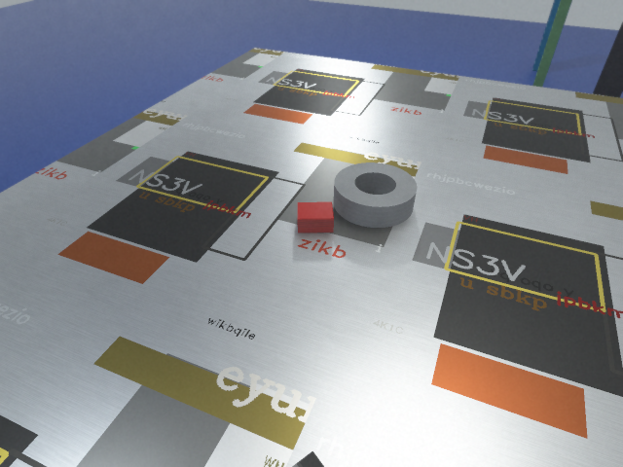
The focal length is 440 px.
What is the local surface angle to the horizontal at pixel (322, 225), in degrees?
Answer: 90
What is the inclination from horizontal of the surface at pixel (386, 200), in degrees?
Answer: 0
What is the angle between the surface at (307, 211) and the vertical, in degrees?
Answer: 90
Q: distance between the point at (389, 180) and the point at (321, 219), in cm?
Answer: 7
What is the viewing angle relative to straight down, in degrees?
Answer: 51
